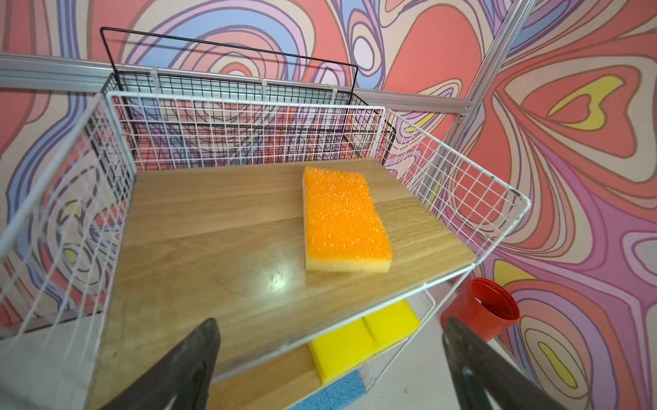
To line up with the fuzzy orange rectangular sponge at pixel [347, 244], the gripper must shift right.
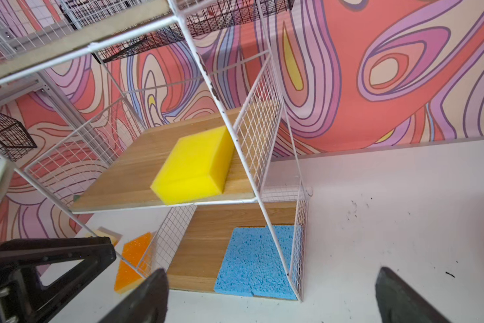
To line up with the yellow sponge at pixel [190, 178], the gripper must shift left.
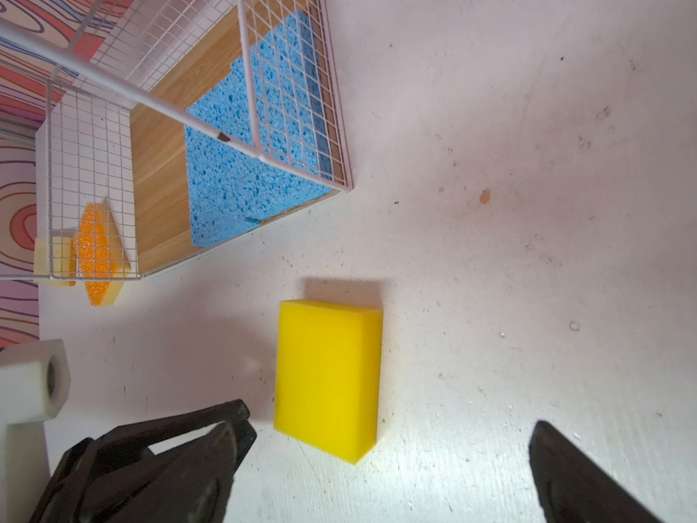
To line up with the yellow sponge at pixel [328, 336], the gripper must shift left.
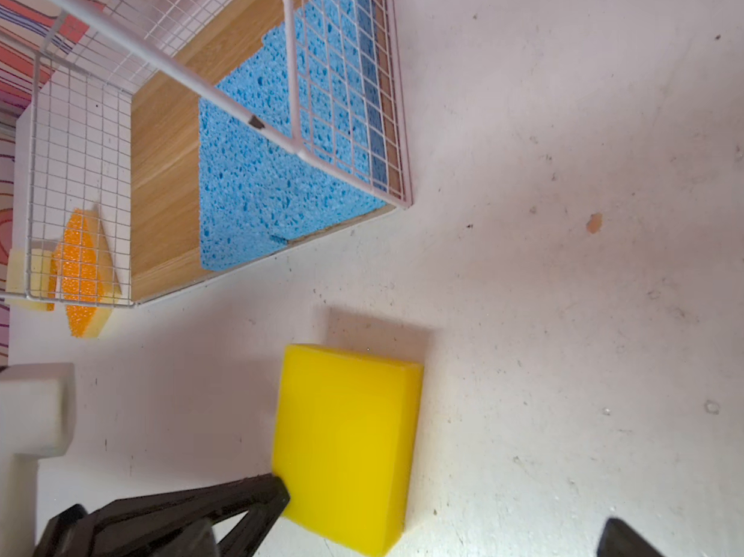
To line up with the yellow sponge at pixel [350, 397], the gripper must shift left.
